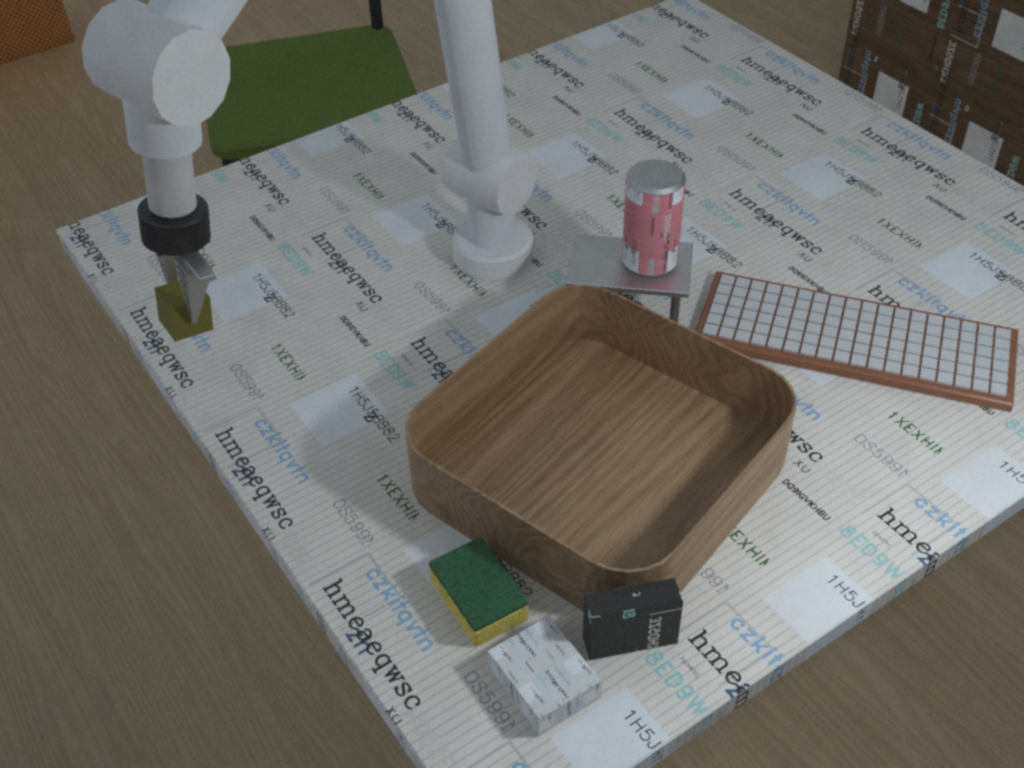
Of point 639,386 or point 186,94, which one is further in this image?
point 639,386

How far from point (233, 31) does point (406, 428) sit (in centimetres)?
279.2

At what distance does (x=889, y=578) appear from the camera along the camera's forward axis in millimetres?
1146

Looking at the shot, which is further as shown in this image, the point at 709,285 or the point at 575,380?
the point at 709,285

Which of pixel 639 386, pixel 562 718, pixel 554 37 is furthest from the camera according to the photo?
pixel 554 37

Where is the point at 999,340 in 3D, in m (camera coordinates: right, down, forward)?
(0.562, -0.050, 1.355)

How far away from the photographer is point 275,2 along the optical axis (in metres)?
3.753

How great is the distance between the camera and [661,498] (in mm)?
1220

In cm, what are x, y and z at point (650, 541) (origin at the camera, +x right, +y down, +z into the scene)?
(13.9, 15.8, 118.1)

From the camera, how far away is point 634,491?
1227 millimetres

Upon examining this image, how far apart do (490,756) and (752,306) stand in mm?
644

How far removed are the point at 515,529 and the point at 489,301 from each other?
1.348ft

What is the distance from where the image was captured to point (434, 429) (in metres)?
1.258

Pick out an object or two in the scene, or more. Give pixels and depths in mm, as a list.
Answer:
- keyboard (863, 340): 1361 mm
- bin (600, 444): 1275 mm

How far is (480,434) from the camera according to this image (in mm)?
1290

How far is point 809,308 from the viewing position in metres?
1.407

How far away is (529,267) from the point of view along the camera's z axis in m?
1.496

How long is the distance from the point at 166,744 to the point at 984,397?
1.387 meters
